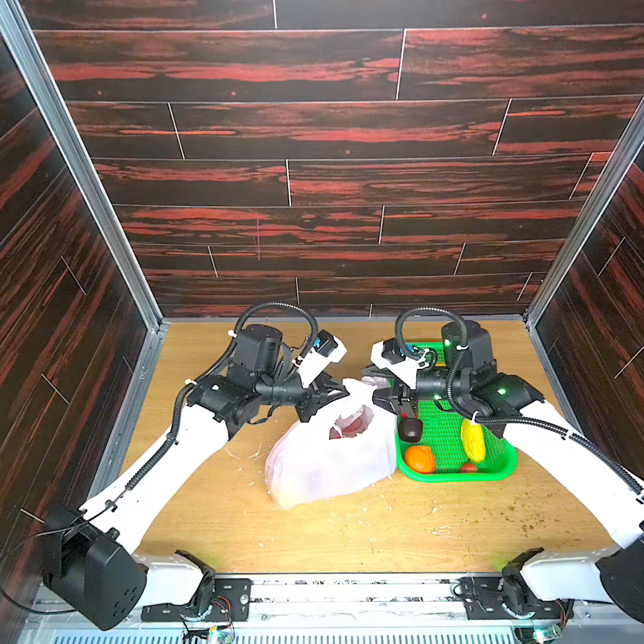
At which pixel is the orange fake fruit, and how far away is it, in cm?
(421, 459), 86.7 cm
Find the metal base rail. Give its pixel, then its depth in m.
(293, 608), 0.760 m
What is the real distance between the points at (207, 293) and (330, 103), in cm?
60.5
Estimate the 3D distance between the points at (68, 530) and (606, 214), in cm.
118.7
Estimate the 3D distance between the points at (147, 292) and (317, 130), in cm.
68.1
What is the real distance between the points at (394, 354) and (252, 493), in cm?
51.4
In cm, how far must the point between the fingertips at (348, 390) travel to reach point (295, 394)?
11.7
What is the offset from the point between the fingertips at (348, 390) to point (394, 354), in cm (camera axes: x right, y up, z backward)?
6.0, 6.5, 12.9
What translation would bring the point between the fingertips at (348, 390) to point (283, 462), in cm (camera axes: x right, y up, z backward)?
-12.0, -13.7, -2.5
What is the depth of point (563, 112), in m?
0.80
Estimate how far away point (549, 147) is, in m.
0.85
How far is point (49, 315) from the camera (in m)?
0.78
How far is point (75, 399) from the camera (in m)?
0.88
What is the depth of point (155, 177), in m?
0.90
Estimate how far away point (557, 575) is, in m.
0.57
